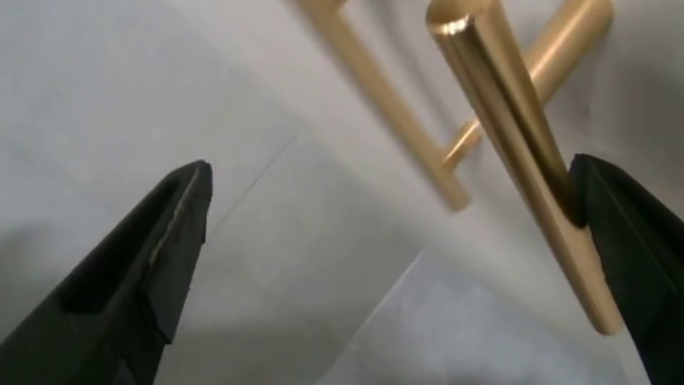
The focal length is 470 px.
[request] From where this photo was taken, how far away is the spot at pixel [106, 154]? Tell me briefly.
[reply] Looking through the camera, the spot at pixel [106, 154] is about 537 mm away.
[request] From where this photo was taken, how far away is the spot at pixel [210, 256]? Tell me briefly.
[reply] Looking through the camera, the spot at pixel [210, 256] is about 678 mm away.
[request] From where this photo was taken, how far away is the spot at pixel [64, 172]? Tell me briefly.
[reply] Looking through the camera, the spot at pixel [64, 172] is about 525 mm away.
[request] From where this photo was taken, how far away is the spot at pixel [171, 374]? Tell me briefly.
[reply] Looking through the camera, the spot at pixel [171, 374] is about 764 mm away.
